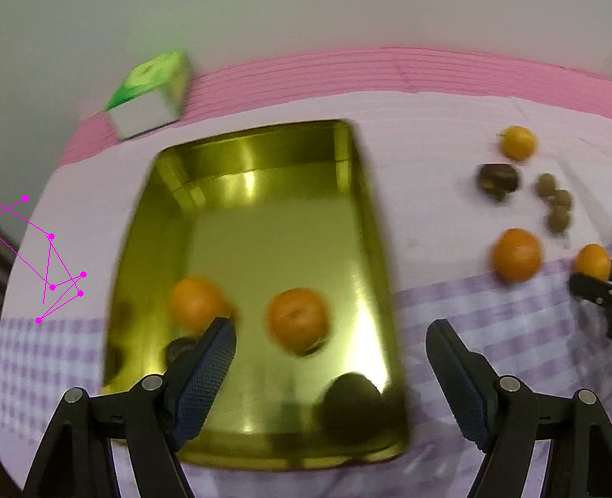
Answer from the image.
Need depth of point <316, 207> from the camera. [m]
roughly 0.241 m
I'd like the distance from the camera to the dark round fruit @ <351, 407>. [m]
roughly 0.164 m
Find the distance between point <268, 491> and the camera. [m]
roughly 0.140 m
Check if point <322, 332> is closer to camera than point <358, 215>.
yes
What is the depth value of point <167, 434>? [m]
roughly 0.059 m
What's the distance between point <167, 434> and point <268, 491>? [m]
roughly 0.132 m
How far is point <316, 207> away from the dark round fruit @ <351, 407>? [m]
roughly 0.153 m
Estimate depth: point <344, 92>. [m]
roughly 0.326 m
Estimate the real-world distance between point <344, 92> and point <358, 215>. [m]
roughly 0.188 m
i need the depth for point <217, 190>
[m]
roughly 0.264 m
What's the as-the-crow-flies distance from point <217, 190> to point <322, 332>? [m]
roughly 0.165 m
